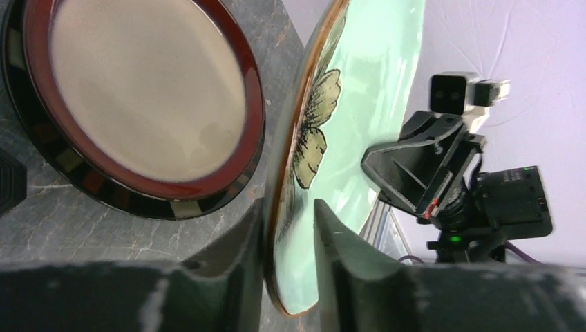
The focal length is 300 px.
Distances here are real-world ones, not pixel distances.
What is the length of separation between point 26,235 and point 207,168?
132 millimetres

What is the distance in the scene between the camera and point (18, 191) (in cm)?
14.6

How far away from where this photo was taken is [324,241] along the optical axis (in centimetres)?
9.3

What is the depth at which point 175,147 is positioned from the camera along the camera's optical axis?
0.824 feet

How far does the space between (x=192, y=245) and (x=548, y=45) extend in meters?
0.512

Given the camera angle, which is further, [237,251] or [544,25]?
[544,25]

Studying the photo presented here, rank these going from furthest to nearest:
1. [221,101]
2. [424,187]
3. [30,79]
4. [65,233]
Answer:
1. [221,101]
2. [424,187]
3. [65,233]
4. [30,79]

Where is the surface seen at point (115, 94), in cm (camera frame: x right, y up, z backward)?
(-13.2, 5.3, -21.5)

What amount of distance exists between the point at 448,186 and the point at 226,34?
26.3 cm

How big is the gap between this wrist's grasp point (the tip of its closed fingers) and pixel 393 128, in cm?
13.7

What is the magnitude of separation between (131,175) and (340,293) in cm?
19.9

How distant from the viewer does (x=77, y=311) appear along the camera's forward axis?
0.031 meters

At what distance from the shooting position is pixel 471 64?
44.8 cm

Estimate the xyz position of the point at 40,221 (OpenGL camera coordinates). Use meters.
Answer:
(-0.169, -0.036, -0.194)

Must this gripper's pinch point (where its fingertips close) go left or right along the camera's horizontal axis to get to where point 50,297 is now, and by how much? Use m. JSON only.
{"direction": "left", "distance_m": 0.024}

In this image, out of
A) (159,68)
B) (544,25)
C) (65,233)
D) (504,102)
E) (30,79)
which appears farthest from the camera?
(504,102)

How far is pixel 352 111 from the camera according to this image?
0.190 metres

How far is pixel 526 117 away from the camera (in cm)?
46.9

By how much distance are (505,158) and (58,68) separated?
2.048 ft

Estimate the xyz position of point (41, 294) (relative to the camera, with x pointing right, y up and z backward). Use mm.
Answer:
(-27, -14, -32)

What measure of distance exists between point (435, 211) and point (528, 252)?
539mm

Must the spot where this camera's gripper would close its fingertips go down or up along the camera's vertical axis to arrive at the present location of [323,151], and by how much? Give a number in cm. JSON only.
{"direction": "up", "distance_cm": 2.7}

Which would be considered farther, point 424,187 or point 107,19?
point 424,187

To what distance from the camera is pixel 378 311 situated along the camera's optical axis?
4.8 centimetres

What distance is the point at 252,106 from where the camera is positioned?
32.6 cm

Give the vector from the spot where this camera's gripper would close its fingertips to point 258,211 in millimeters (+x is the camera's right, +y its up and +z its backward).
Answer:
(-14, 1, 31)
